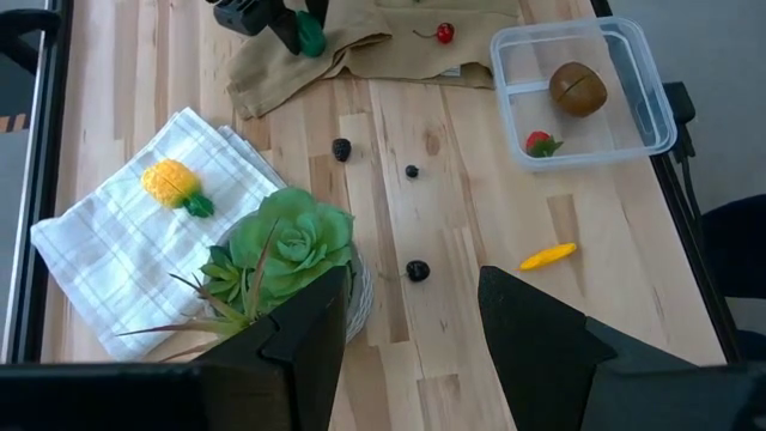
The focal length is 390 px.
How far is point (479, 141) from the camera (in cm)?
47.4
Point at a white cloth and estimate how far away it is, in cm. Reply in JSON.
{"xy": [121, 241], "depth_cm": 43.5}
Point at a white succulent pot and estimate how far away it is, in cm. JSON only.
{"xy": [360, 297], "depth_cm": 31.0}
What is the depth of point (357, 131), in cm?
48.5
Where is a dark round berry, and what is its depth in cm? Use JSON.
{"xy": [419, 271], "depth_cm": 41.9}
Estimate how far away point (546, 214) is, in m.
0.45
